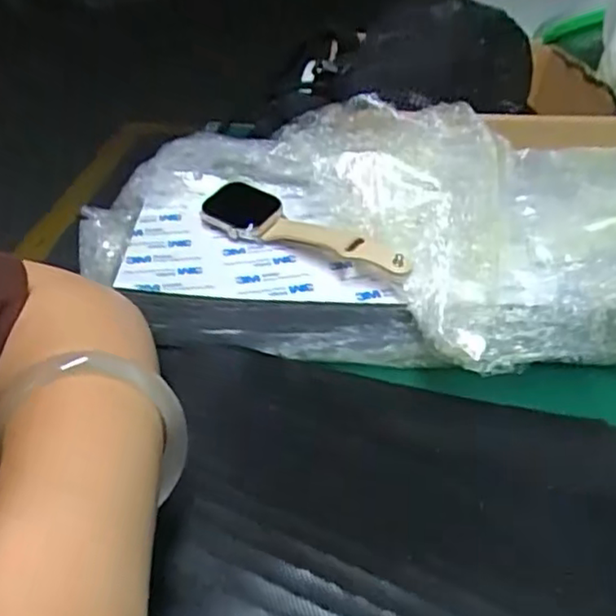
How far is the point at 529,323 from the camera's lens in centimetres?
31.2

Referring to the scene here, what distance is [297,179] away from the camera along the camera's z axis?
1.281 feet

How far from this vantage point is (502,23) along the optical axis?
0.405 metres

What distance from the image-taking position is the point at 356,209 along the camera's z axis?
36.3 centimetres

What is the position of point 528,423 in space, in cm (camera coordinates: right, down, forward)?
(10.8, 5.6, 31.7)

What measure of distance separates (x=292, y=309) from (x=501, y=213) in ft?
0.421

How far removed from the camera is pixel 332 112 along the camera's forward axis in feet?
1.313

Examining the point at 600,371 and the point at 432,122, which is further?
the point at 432,122

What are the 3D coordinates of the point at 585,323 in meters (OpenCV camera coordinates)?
(0.130, 0.007, 0.305)

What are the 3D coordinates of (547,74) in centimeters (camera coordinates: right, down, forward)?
(20.5, -19.9, 56.0)

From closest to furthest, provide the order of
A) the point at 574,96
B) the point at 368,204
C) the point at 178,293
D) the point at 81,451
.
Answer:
the point at 81,451
the point at 178,293
the point at 368,204
the point at 574,96

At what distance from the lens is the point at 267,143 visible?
392 millimetres

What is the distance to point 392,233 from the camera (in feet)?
1.135

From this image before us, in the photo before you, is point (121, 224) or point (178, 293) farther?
point (121, 224)

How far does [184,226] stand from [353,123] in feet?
0.407

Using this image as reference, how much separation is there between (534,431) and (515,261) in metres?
0.088

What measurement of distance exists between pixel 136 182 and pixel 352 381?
0.178 m

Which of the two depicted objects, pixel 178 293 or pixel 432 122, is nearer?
pixel 178 293

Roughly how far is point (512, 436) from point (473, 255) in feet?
0.301

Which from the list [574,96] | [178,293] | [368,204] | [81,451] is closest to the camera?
[81,451]

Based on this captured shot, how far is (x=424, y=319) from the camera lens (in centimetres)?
31.0

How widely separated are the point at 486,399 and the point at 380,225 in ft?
0.354

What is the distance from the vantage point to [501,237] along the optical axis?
0.347 meters
